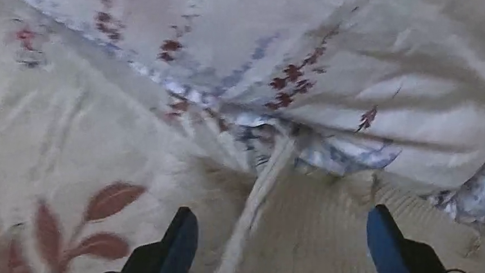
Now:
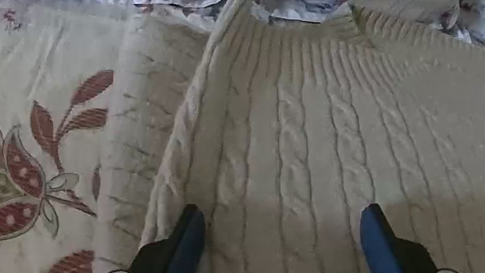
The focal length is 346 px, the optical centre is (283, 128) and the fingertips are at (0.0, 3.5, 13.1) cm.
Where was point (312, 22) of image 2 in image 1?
[333, 174]
